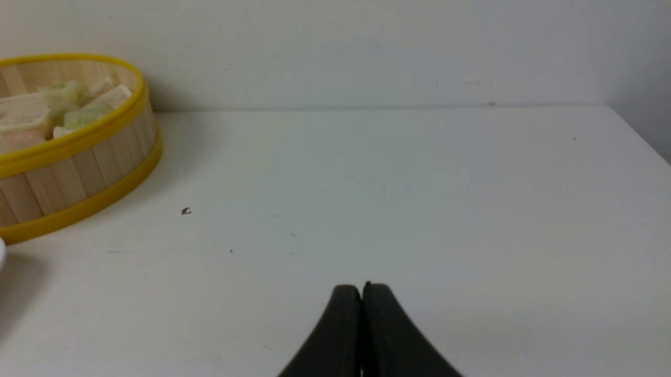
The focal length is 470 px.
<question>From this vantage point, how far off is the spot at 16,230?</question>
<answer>373 mm</answer>
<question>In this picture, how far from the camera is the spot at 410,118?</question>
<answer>549 mm</answer>
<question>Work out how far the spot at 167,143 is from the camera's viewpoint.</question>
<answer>510 mm</answer>
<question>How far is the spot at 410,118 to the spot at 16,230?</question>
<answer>394 mm</answer>
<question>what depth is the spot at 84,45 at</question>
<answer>537 mm</answer>
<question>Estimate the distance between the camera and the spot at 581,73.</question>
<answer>541 mm</answer>
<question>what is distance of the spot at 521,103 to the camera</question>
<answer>566 mm</answer>
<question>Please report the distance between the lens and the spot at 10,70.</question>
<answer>532 mm</answer>
